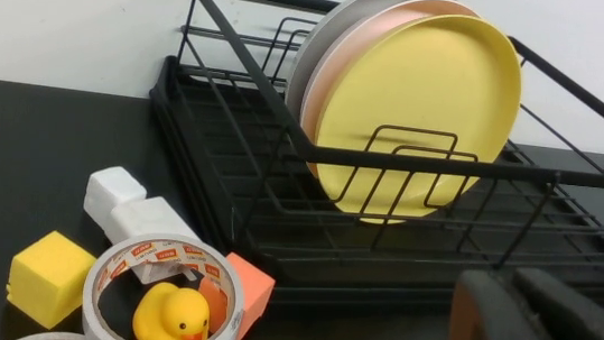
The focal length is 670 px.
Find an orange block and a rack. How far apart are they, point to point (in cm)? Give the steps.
Orange block: at (257, 283), depth ≈ 43.5 cm
Rack: at (257, 131), depth ≈ 67.6 cm
Difference in the image plane ≈ 10.4 cm
Depth difference = 67.6 - 43.5 = 24.1 cm
Distance = √(difference in the image plane² + depth difference²) = √(10.4² + 24.1²) = 26.2 cm
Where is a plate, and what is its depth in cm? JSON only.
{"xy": [440, 75], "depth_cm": 59.5}
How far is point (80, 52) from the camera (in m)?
0.662
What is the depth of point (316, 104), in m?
0.555
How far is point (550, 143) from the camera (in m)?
0.937
